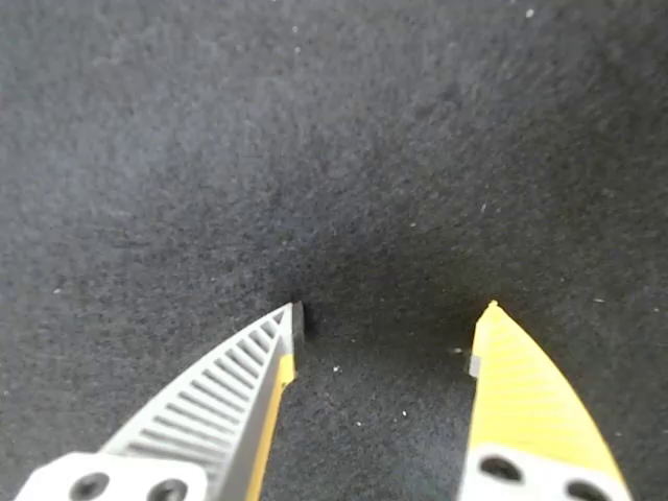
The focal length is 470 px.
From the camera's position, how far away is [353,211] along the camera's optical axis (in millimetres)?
99

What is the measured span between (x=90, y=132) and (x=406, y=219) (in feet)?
0.218

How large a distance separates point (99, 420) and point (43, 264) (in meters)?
0.050

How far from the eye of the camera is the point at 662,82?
0.083 metres

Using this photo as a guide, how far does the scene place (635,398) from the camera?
0.385 feet

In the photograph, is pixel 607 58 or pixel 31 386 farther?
pixel 31 386

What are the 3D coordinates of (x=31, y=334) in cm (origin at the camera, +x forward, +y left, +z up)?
(12.1, 7.7, -2.1)

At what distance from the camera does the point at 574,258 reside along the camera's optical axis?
0.101 meters

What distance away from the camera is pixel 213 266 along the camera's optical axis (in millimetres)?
108

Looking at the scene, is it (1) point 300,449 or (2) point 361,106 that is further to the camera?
(1) point 300,449

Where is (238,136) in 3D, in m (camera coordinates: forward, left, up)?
(0.093, 0.019, 0.023)

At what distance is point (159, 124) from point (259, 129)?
0.065 ft

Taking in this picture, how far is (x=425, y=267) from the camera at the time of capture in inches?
4.12

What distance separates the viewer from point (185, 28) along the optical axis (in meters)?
0.085

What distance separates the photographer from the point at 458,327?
0.112m

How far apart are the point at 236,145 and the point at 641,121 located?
0.077 m

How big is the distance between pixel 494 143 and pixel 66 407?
0.428 ft

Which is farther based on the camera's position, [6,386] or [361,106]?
[6,386]

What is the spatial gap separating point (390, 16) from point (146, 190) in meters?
0.060

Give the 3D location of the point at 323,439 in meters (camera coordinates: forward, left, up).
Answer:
(0.132, 0.003, -0.053)

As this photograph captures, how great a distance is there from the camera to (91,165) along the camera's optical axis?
0.098 m
